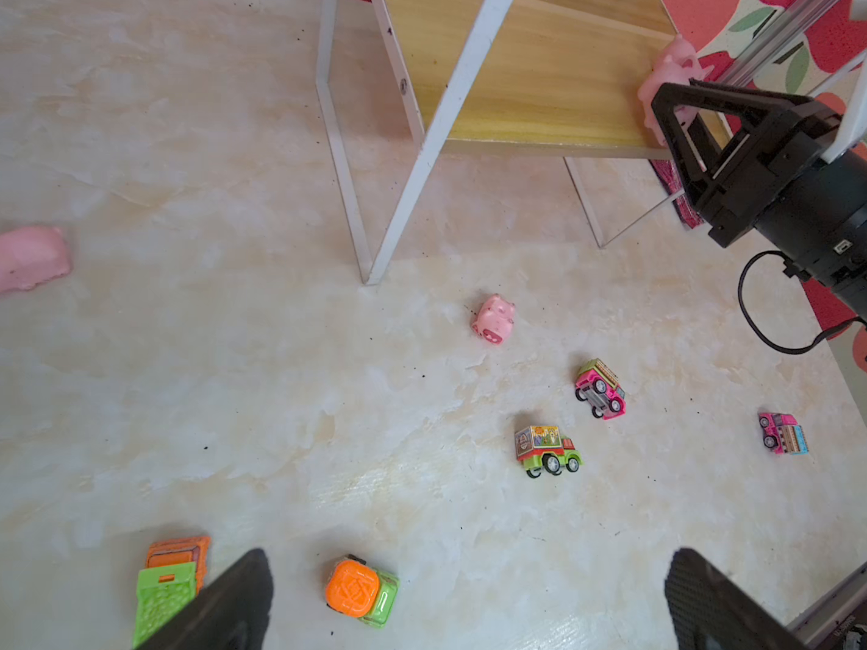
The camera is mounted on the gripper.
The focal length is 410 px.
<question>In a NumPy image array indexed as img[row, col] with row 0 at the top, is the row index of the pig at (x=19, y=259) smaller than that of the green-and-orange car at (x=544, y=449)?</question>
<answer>Yes</answer>
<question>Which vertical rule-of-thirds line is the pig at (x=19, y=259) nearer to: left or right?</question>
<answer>Left</answer>
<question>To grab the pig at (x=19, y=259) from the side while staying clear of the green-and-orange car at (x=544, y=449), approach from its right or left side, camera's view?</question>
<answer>Left</answer>
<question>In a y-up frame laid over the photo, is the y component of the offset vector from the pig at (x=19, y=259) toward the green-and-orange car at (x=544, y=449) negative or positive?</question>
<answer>Negative</answer>
